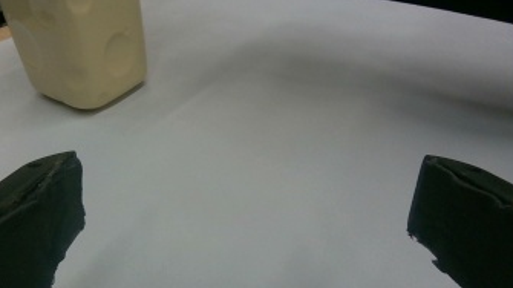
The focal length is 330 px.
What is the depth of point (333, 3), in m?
0.50
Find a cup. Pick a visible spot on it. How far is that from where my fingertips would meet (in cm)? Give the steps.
Where the fingertips would meet: at (242, 175), depth ~ 11.4 cm
Cup: at (77, 39), depth ~ 22.9 cm
Ahead = object depth - fingertip depth = 22.9 - 11.4 = 11.5 cm
Right of the fingertips ~ -10.5 cm
Down from the fingertips ~ -8.7 cm
Total distance = sqrt(ahead**2 + right**2 + down**2) = sqrt(11.5**2 + (-10.5)**2 + (-8.7)**2) = 17.8 cm
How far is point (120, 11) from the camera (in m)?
0.25
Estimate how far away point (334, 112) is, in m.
0.28
